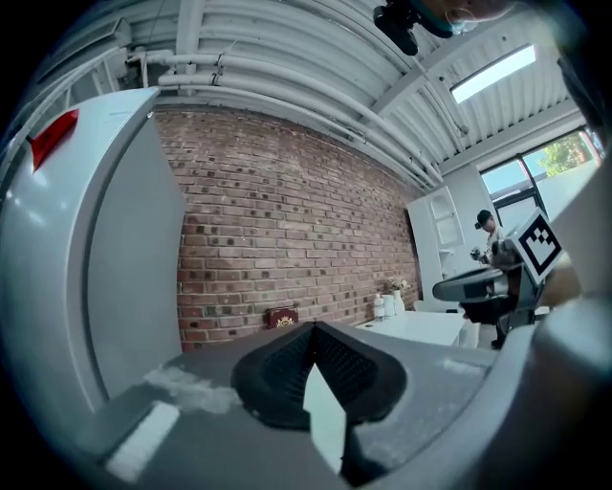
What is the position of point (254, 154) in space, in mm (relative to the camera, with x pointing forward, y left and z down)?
(856, 377, -645)

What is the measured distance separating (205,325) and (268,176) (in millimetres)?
927

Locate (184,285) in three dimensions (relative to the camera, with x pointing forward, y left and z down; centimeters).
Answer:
(54.6, 59.6, 18.0)

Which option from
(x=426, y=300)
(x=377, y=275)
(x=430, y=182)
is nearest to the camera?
(x=377, y=275)

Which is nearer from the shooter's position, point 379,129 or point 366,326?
point 366,326

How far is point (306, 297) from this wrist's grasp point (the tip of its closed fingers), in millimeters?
746

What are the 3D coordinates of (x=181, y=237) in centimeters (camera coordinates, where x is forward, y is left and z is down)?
(58.0, 64.2, -5.1)

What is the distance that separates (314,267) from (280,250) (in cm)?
23.2

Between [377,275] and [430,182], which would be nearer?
[377,275]

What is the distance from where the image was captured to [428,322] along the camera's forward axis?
0.711 m

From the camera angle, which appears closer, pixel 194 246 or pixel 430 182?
pixel 194 246

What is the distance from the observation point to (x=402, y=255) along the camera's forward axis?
4.505 feet

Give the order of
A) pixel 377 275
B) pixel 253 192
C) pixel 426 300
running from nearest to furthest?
pixel 253 192 → pixel 377 275 → pixel 426 300

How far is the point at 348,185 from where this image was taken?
1.206 metres

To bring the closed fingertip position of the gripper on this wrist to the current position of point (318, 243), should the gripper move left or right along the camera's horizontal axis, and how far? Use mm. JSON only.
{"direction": "right", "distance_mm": 53}

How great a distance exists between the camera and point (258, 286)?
0.712 meters

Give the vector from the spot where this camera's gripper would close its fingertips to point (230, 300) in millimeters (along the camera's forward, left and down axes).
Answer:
(525, 395, 208)

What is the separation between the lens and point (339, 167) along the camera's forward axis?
47.95 inches

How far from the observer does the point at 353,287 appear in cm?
98.6

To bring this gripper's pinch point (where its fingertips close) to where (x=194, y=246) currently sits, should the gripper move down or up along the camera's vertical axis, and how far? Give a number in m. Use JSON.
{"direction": "up", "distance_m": 0.061}

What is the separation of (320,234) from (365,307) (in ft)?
2.106

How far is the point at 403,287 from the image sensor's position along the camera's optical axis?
3.326 feet

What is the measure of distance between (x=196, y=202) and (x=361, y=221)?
1.184m

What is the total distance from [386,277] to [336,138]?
150.4cm

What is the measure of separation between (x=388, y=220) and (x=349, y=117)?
1.091 m

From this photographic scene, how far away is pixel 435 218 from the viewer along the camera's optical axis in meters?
1.259

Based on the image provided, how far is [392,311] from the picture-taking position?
928mm
